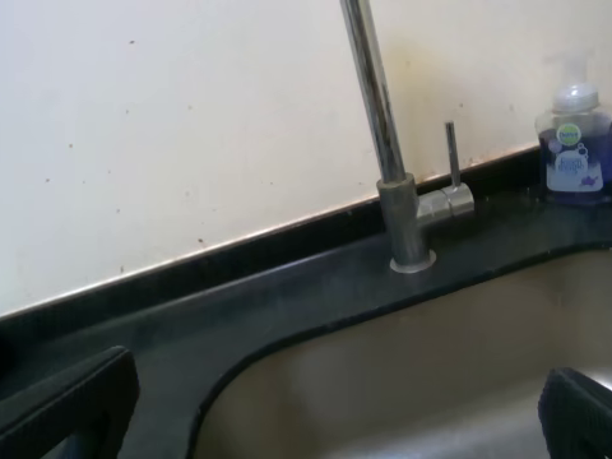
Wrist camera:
Camera-to-spot at [333, 327] range in m? Round it. Number only.
=> 0.36
Find the depth of the soap bottle located at [582, 142]. Answer in m. Round it. Number only.
=> 0.39
Is the faucet located at [379, 128] nearer than 0.6 m to the camera or not? Reply YES or NO.
=> YES
